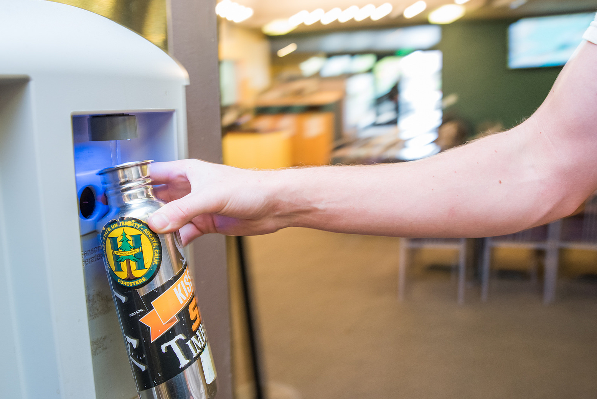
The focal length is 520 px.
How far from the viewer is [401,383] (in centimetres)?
243

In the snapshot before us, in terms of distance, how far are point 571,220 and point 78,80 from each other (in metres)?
3.40

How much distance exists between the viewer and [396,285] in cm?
366

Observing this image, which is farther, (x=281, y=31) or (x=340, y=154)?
(x=281, y=31)

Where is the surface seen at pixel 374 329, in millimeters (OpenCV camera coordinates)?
(426, 738, 2974)

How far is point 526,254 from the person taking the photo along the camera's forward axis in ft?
14.4

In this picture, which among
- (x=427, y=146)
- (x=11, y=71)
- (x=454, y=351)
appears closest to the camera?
(x=11, y=71)

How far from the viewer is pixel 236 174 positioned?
72cm

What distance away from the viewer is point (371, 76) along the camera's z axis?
8.84 metres

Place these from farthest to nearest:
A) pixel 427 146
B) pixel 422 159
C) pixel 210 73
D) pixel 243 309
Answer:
1. pixel 427 146
2. pixel 243 309
3. pixel 210 73
4. pixel 422 159

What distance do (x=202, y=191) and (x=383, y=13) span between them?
7531 millimetres

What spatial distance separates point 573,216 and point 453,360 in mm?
1347

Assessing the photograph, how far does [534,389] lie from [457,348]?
0.44 meters

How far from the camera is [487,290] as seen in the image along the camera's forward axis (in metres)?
3.59

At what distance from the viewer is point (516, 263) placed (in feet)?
13.6

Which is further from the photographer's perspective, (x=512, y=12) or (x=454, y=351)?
(x=512, y=12)

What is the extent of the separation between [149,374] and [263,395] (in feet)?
6.05

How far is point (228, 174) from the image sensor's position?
71 cm

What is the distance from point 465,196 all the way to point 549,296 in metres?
2.99

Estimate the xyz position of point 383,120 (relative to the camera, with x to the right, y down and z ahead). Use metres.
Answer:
(1.41, -1.33, 8.75)

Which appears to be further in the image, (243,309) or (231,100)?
(231,100)

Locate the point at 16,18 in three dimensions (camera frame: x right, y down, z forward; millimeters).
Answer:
(-311, -200, 546)

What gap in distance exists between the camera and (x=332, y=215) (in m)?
0.79
